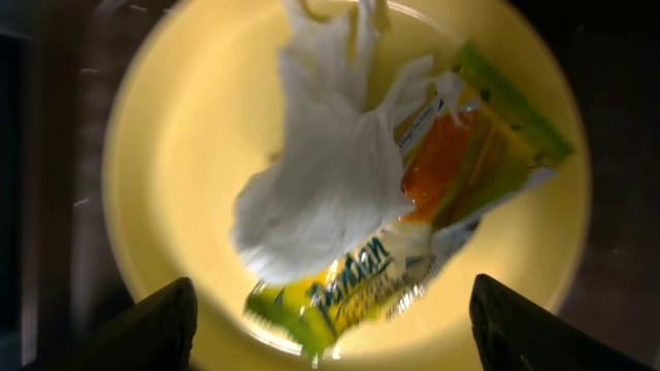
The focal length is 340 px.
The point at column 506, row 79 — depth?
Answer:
Roughly 4.6 inches.
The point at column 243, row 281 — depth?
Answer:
Roughly 6.2 inches.
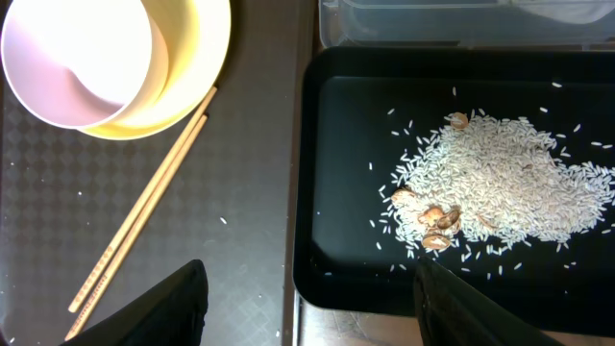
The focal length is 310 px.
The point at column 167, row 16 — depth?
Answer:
Roughly 10.5 inches.
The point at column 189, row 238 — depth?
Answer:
Roughly 10.7 inches.
